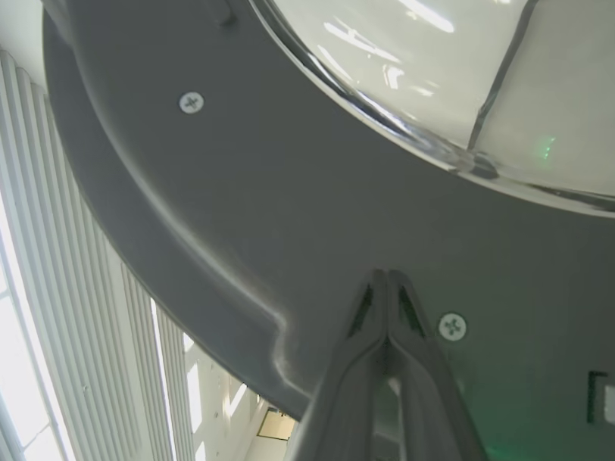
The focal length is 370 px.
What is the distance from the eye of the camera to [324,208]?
112 millimetres

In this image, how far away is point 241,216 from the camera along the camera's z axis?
0.387ft

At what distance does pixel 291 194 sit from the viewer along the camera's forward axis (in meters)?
0.115

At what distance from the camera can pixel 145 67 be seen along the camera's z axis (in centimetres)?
13.5

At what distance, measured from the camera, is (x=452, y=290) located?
4.01 inches

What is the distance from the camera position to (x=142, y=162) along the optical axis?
12.6 cm

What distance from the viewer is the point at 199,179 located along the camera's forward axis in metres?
0.121
